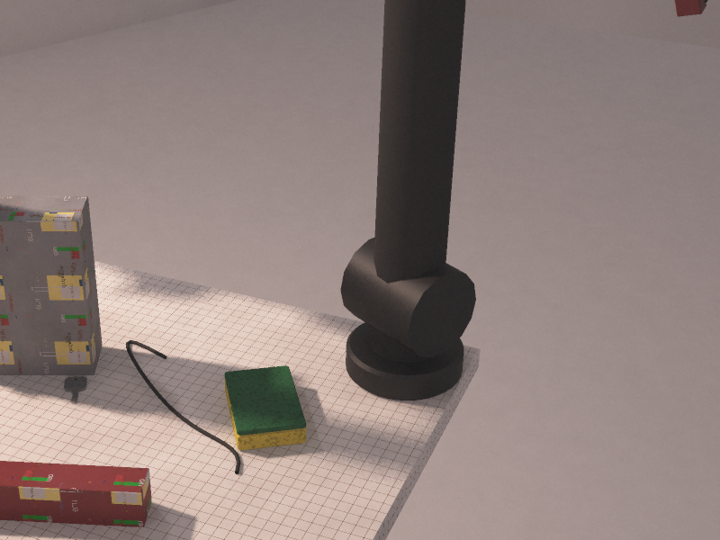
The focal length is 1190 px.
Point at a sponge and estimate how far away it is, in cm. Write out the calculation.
Position in the image: (265, 408)
Opposite edges: (229, 411), (300, 403)
Size in the image = sqrt((300 - 229)**2 + (411 - 403)**2) = 71 px
Physical size ~ 7.7 cm
Distance from the camera = focal length * physical size / size in the image = 1190 * 7.7 / 71 = 129.1 cm
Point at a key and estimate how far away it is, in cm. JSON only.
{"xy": [75, 386], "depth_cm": 135.4}
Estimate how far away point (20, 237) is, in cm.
128.7
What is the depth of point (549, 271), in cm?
346.9
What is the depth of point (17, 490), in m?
1.14
